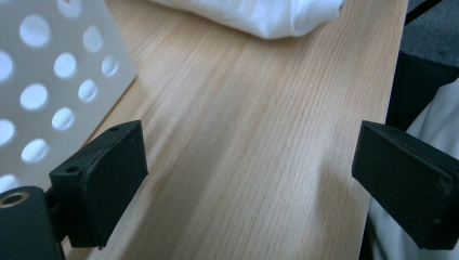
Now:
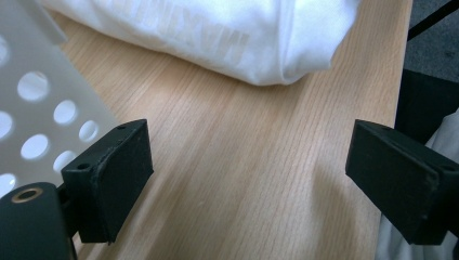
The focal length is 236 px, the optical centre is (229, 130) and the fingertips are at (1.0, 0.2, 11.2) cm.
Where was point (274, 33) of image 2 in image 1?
out of view
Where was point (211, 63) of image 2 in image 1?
[225, 15]
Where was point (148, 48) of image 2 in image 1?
[163, 3]
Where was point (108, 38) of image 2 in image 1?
out of view
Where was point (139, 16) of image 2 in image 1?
out of view
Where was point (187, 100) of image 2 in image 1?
[200, 52]
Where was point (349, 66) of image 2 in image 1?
[352, 28]
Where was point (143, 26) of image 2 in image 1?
out of view
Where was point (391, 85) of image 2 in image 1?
[391, 46]
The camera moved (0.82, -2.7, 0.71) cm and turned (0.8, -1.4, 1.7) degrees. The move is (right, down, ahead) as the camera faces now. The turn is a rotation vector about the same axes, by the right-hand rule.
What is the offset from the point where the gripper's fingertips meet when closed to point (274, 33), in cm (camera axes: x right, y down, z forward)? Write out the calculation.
In image 1: out of view, so can't triangulate
Estimated depth ≈ 10.5 cm
Right of the camera = (x - centre x) * depth / focal length = (274 - 229) * 10.5 / 236 = 2.0 cm
Down from the camera = (y - centre y) * depth / focal length = (33 - 130) * 10.5 / 236 = -4.3 cm
Offset = (right, down, depth) - fingertips = (2.0, -4.3, 10.5) - (1.0, 0.2, 11.2) = (1.0, -4.5, -0.7) cm
Would the fingertips close on that exact spot? no
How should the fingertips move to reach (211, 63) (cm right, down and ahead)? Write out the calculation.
In image 1: (225, 15)
Lens distortion: small
Without the rotation = (225, 15) rotated by (-0.8, 1.4, -1.7) degrees = (227, 19)
Disparity in y = 19 - 63 = -44 px
Pixels from centre = 19 - 130 = -111 px
Depth = (focal length * move down - pixels from centre * move ahead) / disparity = (236 * (-2.7) - (-111) * 0.71) / (-44) = (-637.2 - (-78.81)) / (-44) = -558.39 / (-44) = 12.7 cm
Right of the camera = (x - centre x) * depth / focal length = (211 - 229) * 12.7 / 236 = -1.0 cm
Down from the camera = (y - centre y) * depth / focal length = (63 - 130) * 12.7 / 236 = -3.6 cm
Offset = (right, down, depth) - fingertips = (-1.0, -3.6, 12.7) - (1.0, 0.2, 11.2) = (-2.0, -3.8, 1.5) cm
Would the fingertips close on that exact spot? no
